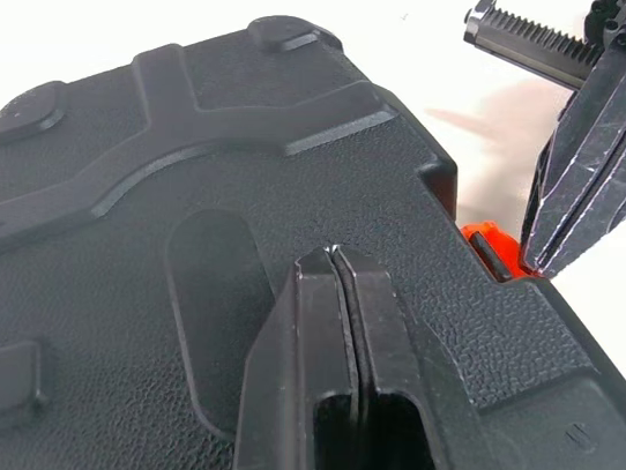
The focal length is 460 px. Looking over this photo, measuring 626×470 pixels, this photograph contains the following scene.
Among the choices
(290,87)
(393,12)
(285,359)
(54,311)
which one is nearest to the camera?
(285,359)

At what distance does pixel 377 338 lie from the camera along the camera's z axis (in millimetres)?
64

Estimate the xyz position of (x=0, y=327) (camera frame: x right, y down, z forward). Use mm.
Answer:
(-71, 21, 99)

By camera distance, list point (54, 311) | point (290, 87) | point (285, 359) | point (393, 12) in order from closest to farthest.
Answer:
point (285, 359), point (54, 311), point (290, 87), point (393, 12)

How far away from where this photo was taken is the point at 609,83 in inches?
4.61

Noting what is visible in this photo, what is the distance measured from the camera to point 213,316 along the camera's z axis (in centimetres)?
9.6

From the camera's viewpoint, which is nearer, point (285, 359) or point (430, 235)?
point (285, 359)

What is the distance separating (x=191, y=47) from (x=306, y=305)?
12.7 centimetres

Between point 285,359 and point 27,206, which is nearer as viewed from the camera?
point 285,359

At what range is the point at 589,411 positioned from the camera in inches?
3.21

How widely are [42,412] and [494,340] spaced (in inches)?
3.57

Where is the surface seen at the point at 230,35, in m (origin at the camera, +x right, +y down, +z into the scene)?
(-0.030, -0.072, 0.162)

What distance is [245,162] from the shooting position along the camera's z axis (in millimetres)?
124

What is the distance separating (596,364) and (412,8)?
0.716ft

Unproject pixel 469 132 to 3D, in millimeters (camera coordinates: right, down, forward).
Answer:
(64, -42, 188)

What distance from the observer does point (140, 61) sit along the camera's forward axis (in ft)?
0.51

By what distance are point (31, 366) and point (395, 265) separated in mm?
80

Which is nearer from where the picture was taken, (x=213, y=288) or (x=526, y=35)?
(x=213, y=288)

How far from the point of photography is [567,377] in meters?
0.09

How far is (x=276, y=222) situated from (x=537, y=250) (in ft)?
0.21

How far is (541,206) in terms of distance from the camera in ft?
0.37

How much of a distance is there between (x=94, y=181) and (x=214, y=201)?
0.03m

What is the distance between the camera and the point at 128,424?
0.09 m
